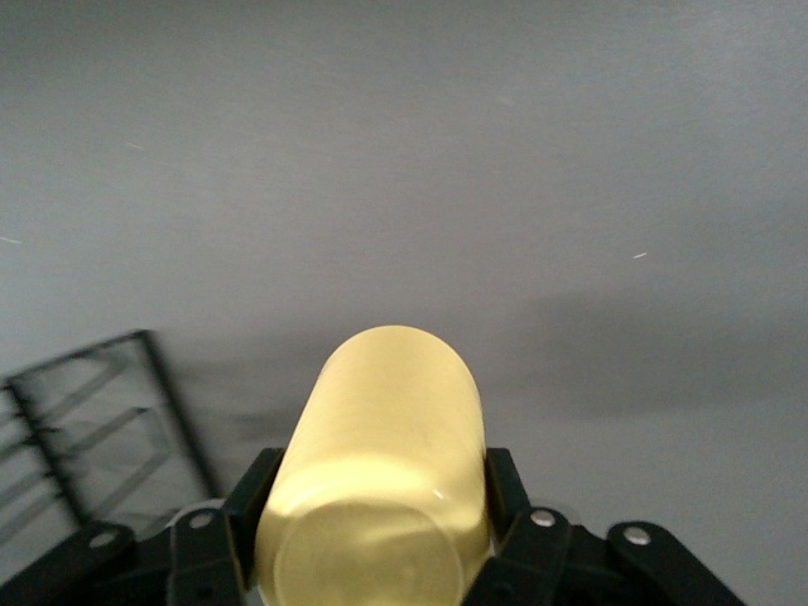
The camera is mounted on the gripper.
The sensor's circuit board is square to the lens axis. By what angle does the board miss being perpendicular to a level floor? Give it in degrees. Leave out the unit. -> 74
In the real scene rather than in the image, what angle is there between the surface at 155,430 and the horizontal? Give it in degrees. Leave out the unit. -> 1
